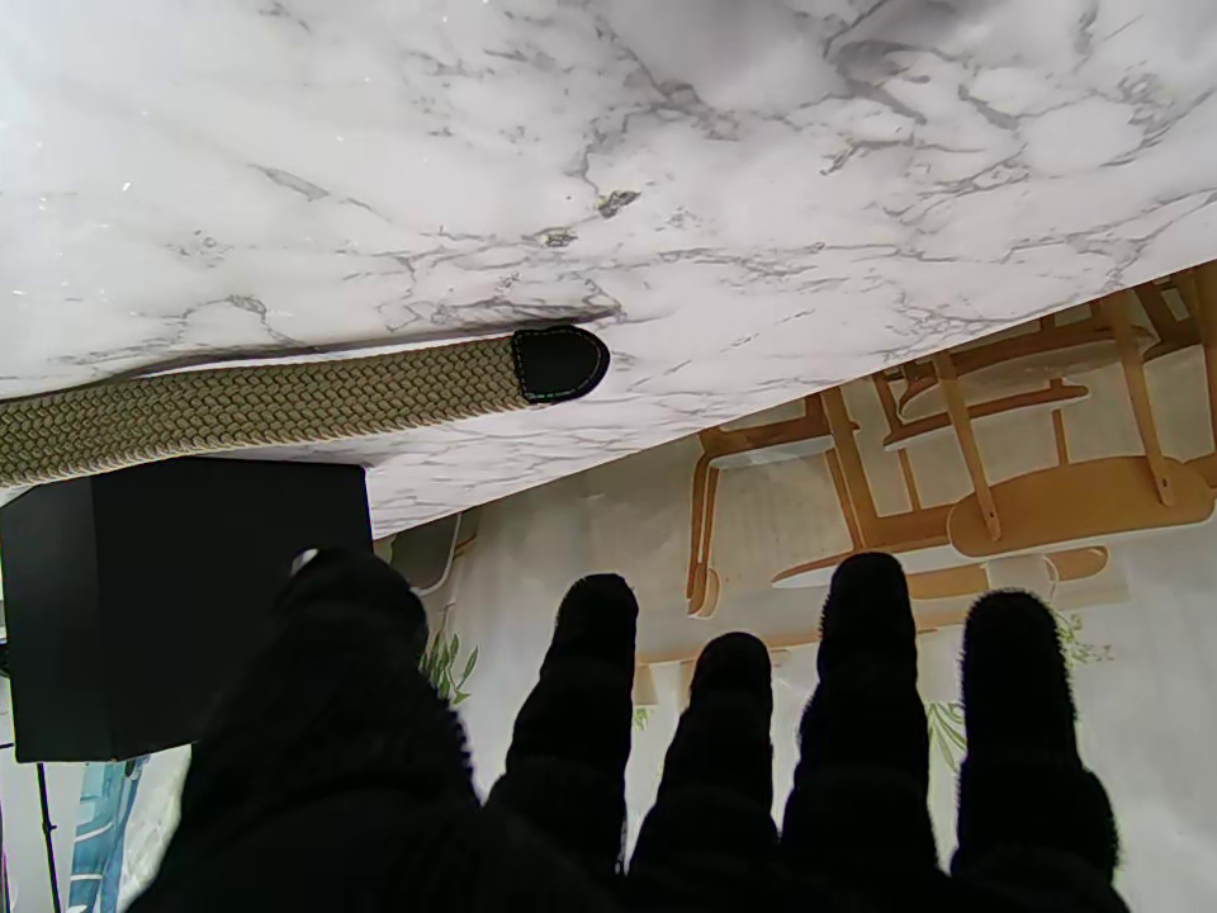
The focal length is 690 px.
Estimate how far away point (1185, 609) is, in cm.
48.3
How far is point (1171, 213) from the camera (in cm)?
27.2
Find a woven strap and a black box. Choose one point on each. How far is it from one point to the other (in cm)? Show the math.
Woven strap: pixel (108, 426), depth ~ 25.6 cm
Black box: pixel (147, 549), depth ~ 34.3 cm
Gap in the image plane ~ 7.6 cm
Depth gap = 34.3 - 25.6 = 8.7 cm
Distance = sqrt(gap in the image plane**2 + depth gap**2) = sqrt(7.6**2 + 8.7**2) = 11.6 cm
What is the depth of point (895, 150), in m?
0.196
